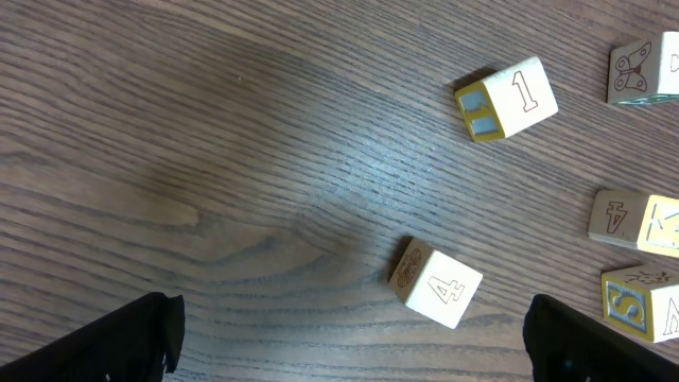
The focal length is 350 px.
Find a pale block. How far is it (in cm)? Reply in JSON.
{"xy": [435, 282], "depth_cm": 16.3}
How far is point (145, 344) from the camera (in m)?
0.087
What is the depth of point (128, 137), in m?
0.167
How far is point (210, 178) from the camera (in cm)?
17.4
